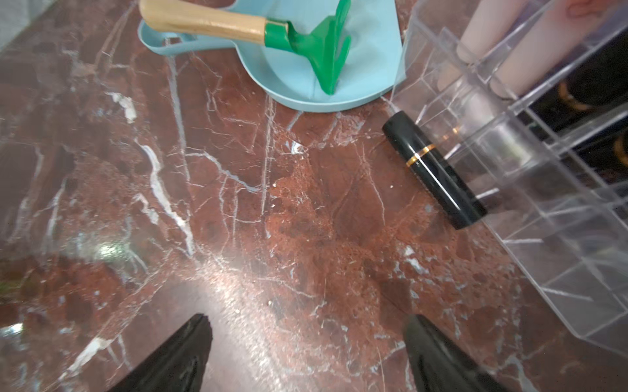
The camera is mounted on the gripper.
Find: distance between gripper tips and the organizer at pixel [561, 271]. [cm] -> 15.2 centimetres in a straight line.
